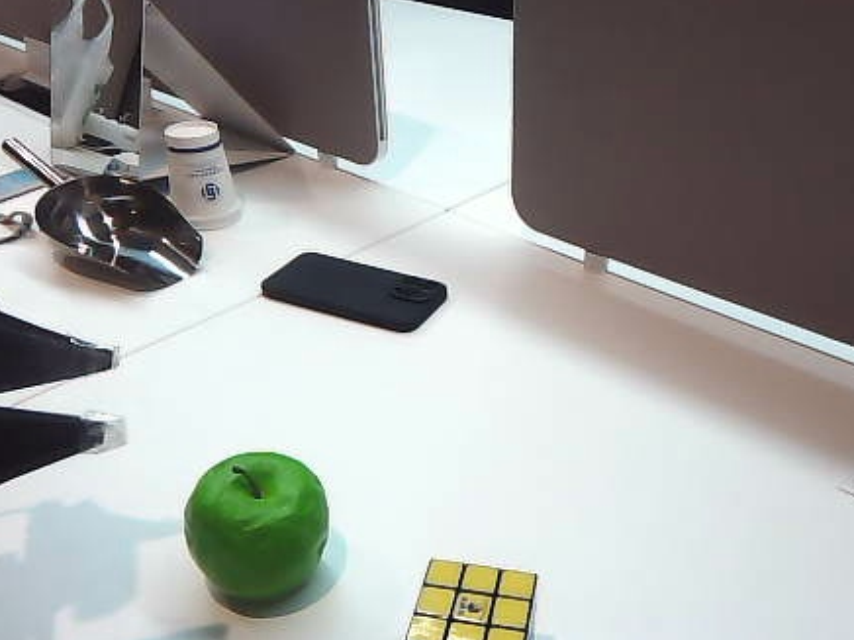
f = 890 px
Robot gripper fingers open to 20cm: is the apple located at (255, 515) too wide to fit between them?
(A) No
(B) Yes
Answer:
(A)
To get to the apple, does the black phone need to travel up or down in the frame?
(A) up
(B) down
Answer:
(B)
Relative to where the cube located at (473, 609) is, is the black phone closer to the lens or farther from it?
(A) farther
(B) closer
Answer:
(A)
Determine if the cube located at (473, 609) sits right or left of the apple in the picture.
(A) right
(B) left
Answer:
(A)
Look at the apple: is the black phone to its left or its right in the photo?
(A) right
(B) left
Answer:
(A)
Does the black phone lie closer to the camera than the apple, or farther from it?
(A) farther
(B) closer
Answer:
(A)
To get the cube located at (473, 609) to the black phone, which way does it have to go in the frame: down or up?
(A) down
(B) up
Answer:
(B)
